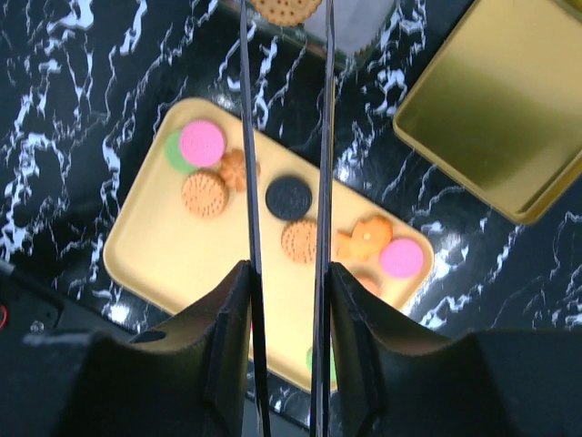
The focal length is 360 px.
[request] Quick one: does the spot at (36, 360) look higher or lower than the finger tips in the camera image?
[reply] lower
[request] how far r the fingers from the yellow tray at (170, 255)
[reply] 10.9 in
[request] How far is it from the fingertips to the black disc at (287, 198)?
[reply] 8.2 in
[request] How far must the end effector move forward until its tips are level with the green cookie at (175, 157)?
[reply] 7.7 in
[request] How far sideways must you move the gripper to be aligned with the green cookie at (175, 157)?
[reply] 4.6 in to the left
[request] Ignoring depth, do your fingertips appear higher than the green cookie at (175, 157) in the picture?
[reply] no
